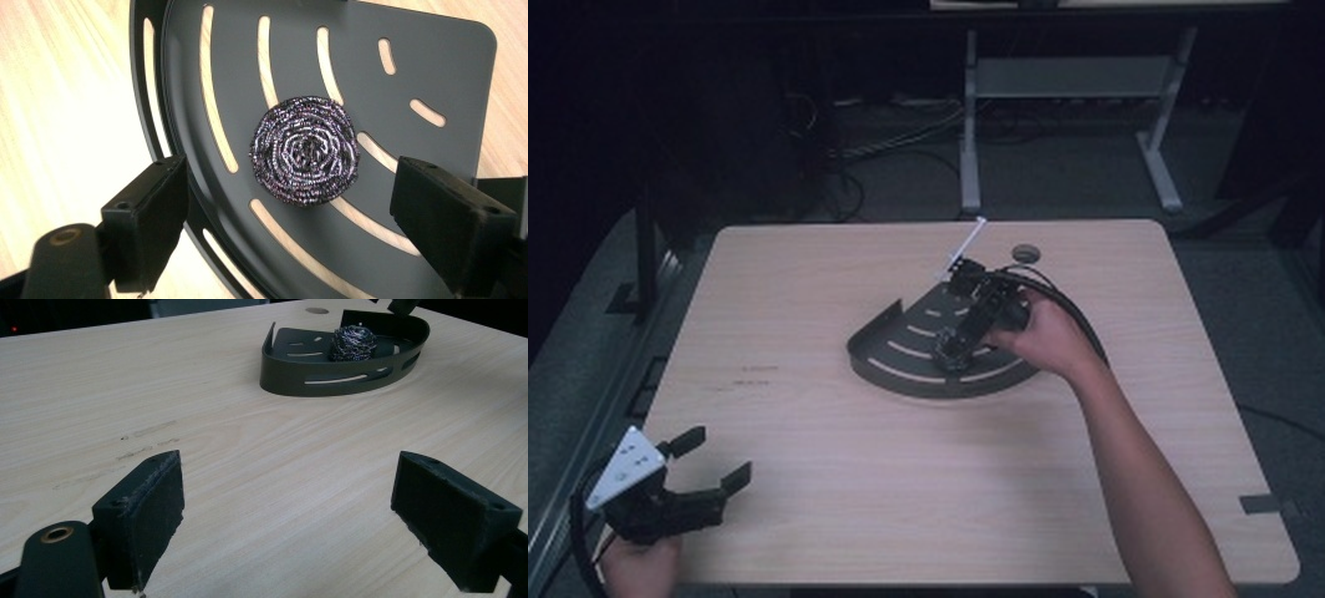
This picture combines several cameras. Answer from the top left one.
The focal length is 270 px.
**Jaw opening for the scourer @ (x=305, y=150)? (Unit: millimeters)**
54

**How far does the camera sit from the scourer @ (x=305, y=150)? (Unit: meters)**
0.135

